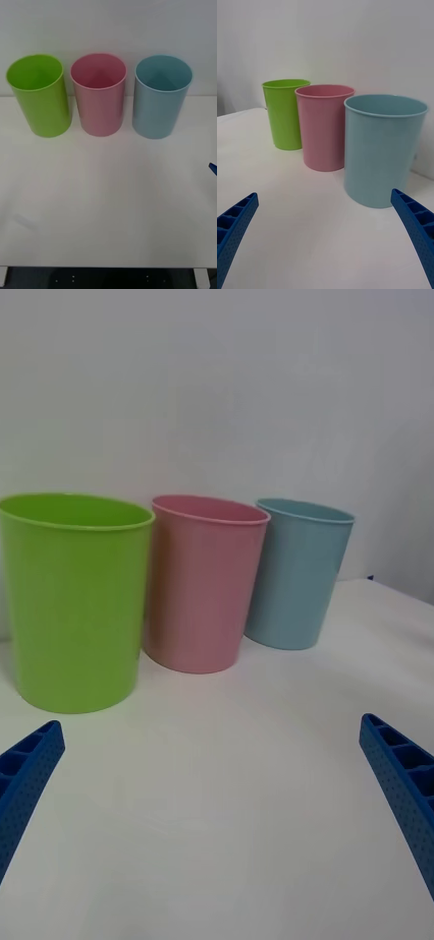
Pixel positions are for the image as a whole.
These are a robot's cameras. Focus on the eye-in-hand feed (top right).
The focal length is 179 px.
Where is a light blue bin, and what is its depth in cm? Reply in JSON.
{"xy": [382, 149], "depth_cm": 33.1}
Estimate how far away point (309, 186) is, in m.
0.473
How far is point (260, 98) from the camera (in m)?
1.057
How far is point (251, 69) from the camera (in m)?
1.009
